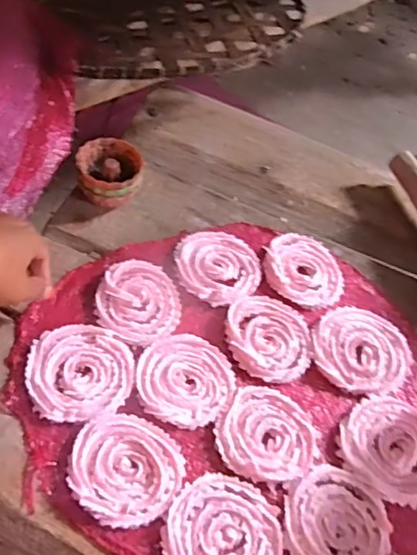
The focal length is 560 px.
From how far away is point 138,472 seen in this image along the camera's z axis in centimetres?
40.0

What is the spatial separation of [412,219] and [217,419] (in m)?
0.32

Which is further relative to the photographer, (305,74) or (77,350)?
(305,74)

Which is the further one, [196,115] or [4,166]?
[196,115]

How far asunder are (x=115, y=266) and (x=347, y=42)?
1.13 metres

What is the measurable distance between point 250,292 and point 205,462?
0.516 ft

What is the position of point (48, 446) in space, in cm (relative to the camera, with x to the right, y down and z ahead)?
(-11.6, 12.2, 40.3)

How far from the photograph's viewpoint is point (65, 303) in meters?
0.47

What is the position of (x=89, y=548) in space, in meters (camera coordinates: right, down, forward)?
(-0.079, 0.179, 0.373)

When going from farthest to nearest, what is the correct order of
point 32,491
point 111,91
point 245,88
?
point 245,88 → point 111,91 → point 32,491

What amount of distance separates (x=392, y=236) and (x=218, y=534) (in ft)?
1.15

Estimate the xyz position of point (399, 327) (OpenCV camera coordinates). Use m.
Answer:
(0.170, 0.044, 0.522)

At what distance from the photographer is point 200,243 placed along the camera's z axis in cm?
52.5

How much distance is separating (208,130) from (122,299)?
0.25 meters

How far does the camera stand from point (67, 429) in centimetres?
41.2

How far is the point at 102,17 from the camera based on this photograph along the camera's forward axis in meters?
0.66

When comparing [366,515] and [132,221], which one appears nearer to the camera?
[366,515]

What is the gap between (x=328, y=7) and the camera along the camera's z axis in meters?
0.79

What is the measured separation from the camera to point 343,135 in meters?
1.18

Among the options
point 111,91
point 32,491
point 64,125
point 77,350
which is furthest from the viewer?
point 111,91

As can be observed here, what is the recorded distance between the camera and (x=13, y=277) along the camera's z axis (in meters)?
0.37

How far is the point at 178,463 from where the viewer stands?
1.344 feet

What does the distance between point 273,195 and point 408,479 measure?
294 mm
